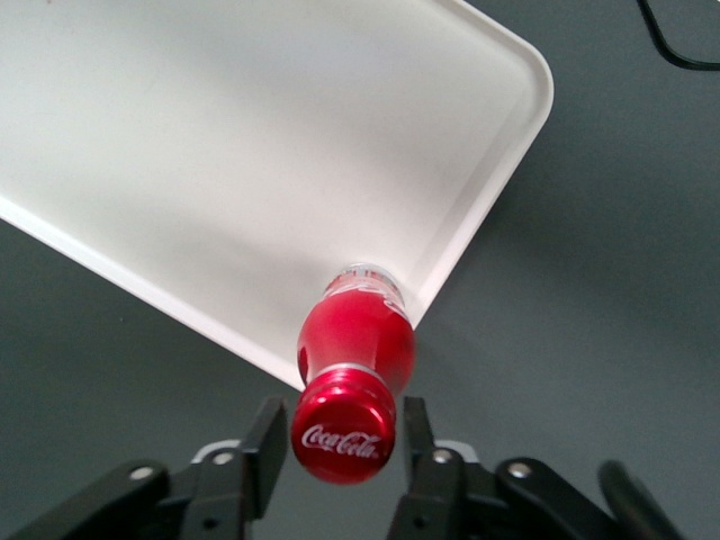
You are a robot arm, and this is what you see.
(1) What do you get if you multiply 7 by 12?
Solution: 7 times 12 is 84.
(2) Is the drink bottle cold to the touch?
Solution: I can't tell how cold the bottle is from a photo.
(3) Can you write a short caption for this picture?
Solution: A red Coca-Cola bottle stands at the corner of a white tray, between two black gripper fingers.
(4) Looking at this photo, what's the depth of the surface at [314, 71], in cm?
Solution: 27.8
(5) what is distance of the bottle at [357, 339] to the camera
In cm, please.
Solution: 15.9
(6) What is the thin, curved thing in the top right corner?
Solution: It looks like a black cable.
